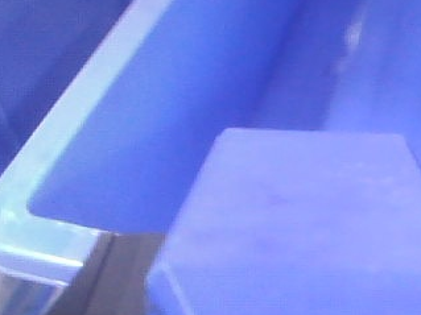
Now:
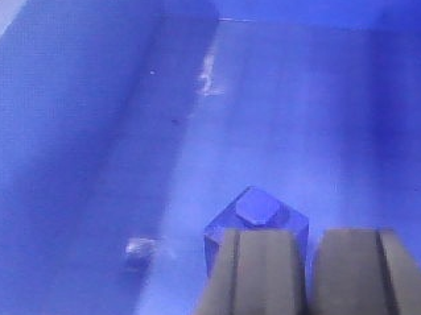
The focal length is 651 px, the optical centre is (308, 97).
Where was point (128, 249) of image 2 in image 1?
hidden
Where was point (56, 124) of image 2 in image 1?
[220, 69]
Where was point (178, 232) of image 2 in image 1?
hidden
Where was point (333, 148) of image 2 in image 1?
out of view
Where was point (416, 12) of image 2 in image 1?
out of view
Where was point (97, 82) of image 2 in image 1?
[257, 30]
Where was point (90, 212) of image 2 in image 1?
hidden
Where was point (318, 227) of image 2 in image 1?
out of view
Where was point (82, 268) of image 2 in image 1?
hidden
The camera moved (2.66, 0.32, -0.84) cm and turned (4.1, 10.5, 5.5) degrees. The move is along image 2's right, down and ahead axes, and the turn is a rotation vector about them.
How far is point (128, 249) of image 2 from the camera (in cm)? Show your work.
Match in image 1: hidden, so can't triangulate
Depth by eye ≈ 43.9 cm
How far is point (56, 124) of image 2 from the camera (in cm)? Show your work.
Match in image 1: (220, 69)
Lens distortion: small
Without the rotation = (220, 69) rotated by (-4.1, -10.5, -5.5) degrees = (94, 130)
Shift in x = 94 - 56 = 38 px
Pixels from centre = 94 - 308 = -214 px
Depth = (focal length * move right - pixels from centre * move ahead) / shift = (651 * 2.66 - (-214) * (-0.84)) / 38 = (1731.66 - 179.76) / 38 = 1551.9 / 38 = 40.8 cm
